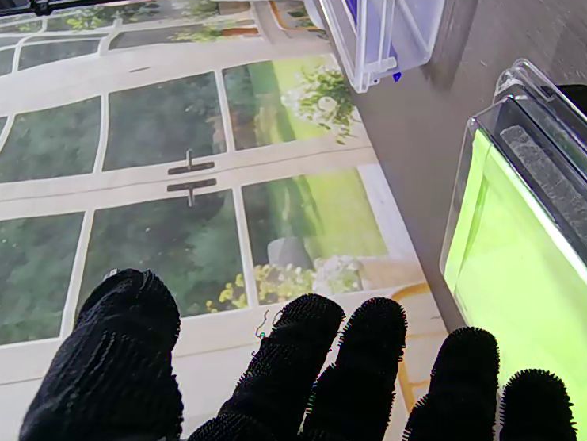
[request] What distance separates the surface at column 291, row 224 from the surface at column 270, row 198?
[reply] 2.3 in
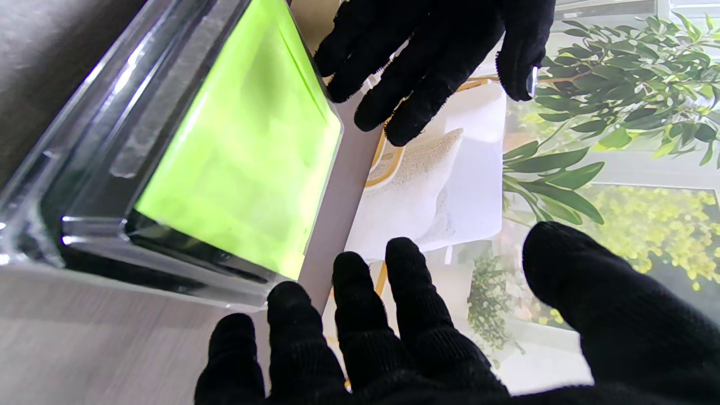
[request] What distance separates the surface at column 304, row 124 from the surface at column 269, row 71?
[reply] 1.8 in
